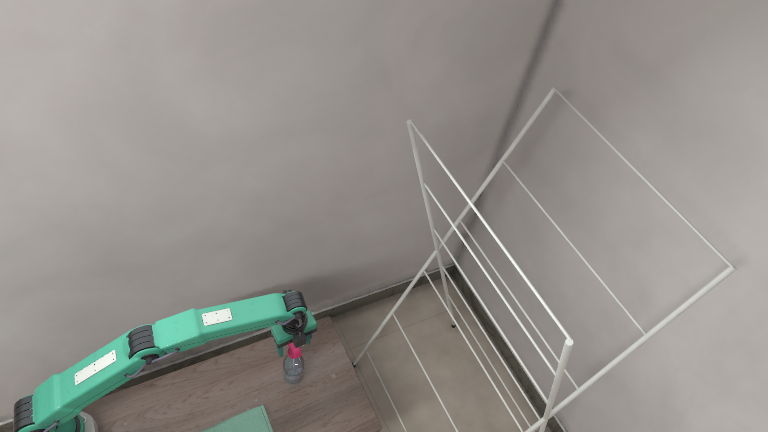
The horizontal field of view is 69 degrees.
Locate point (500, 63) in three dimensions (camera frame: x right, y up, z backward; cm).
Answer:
(34.8, 45.6, -166.5)

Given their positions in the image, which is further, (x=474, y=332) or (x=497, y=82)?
(x=474, y=332)

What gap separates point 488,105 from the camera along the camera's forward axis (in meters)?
1.791

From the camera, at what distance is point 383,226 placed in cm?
204.9

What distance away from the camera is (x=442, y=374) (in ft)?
7.486

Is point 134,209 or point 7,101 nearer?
point 7,101

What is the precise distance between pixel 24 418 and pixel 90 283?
412 millimetres

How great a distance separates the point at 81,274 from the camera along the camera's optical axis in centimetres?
153.4

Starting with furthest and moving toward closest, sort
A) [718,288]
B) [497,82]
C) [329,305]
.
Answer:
[329,305]
[497,82]
[718,288]

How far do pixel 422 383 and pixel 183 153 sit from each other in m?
1.365

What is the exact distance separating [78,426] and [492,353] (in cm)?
156.5

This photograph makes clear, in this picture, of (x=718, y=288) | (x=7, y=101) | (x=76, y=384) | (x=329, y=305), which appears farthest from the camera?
(x=329, y=305)

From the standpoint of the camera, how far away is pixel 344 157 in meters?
1.664

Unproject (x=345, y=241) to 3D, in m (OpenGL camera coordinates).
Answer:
(-0.139, -0.092, -2.010)

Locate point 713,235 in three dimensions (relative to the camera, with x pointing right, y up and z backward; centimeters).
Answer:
(78.7, -4.7, -133.0)

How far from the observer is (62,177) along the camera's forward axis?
127.5cm

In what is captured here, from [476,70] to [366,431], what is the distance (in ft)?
3.601

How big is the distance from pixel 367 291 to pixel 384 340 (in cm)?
21.7

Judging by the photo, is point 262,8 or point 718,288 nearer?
point 262,8

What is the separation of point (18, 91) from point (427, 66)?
3.156 ft

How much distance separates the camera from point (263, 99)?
1.368 m

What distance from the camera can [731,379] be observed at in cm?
139.2

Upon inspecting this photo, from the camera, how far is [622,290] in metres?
1.649
